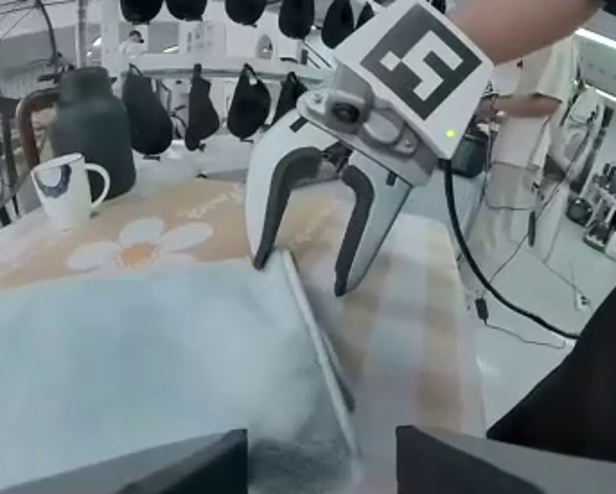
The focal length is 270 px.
Give me the depth of the spot at x=300, y=214. (in mm) Answer in JSON.
=> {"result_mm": 394}
which is nearer, the spot at x=379, y=135 or the spot at x=521, y=198
Answer in JSON.
=> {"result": "spot at x=379, y=135"}
Depth estimate for the spot at x=530, y=349, please. (in mm) Answer in JSON.
=> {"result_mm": 1165}
is the camera less than 500 millimeters away from the spot at x=164, y=70
Answer in JSON.
=> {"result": false}
